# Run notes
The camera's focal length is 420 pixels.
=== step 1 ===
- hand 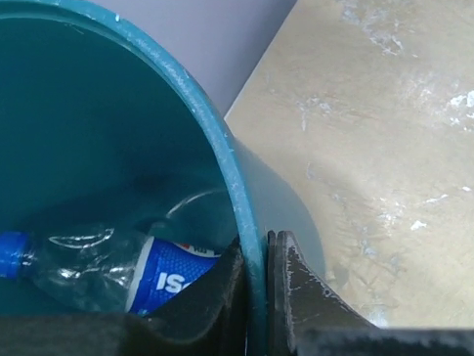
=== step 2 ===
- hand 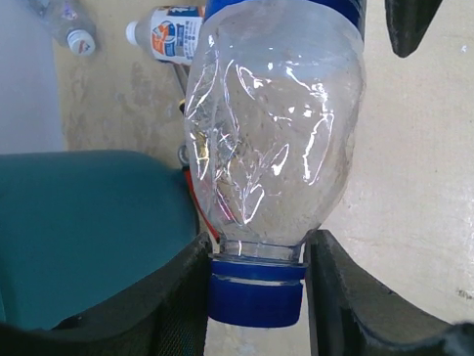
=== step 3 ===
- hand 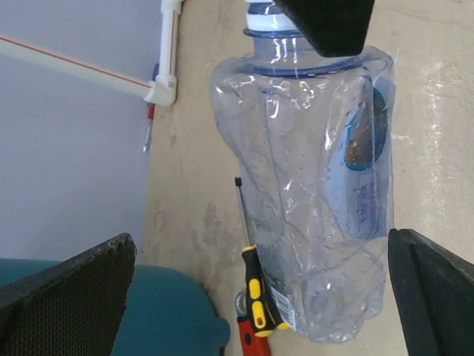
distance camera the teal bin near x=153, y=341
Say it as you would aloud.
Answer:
Forty-six centimetres.
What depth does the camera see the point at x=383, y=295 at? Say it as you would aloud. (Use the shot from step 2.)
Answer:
Nine centimetres.
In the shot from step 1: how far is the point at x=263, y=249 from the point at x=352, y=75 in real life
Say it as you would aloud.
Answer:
Thirty-two centimetres.
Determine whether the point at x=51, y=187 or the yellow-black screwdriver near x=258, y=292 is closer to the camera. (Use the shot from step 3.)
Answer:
The yellow-black screwdriver near x=258, y=292.
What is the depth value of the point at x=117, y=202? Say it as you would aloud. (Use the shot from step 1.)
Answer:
Twenty-seven centimetres.
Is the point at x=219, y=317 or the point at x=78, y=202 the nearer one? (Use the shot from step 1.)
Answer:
The point at x=219, y=317.
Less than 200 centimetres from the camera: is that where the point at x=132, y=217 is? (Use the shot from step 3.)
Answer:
Yep.
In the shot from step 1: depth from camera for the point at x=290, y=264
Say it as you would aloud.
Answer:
Eleven centimetres.
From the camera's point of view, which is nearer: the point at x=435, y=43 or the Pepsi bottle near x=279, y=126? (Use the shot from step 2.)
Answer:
The Pepsi bottle near x=279, y=126.
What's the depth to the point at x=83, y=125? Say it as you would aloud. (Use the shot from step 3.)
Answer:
Seventy-one centimetres.
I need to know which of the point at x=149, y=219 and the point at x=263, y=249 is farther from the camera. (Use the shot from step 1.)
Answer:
The point at x=149, y=219.
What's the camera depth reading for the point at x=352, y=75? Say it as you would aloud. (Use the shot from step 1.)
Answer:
Thirty-nine centimetres.
